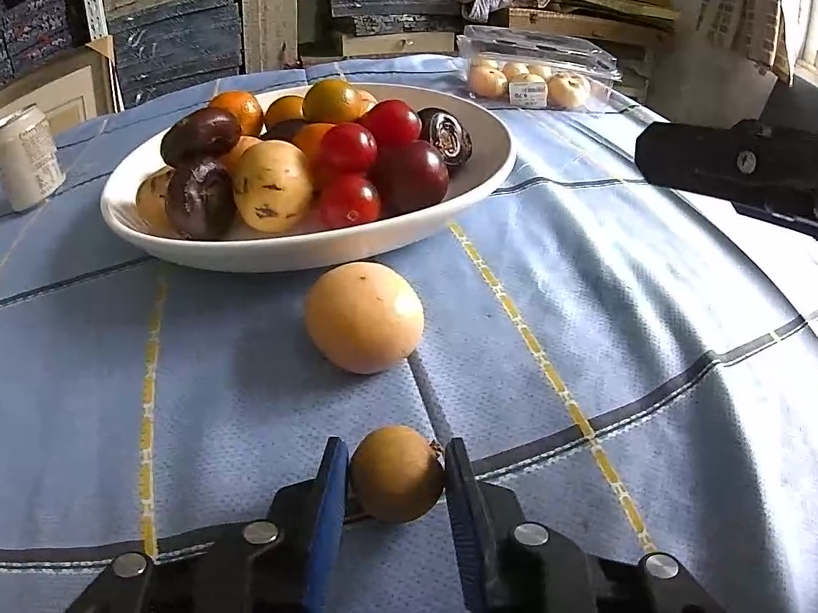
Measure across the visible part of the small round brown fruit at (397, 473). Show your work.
Real size ≈ 2.9 cm
Edge pixels: (397, 424), (397, 524)
Apparent size = 524 − 424 = 100 px
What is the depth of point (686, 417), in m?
0.149
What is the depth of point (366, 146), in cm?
19.3
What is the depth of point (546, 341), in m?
0.178
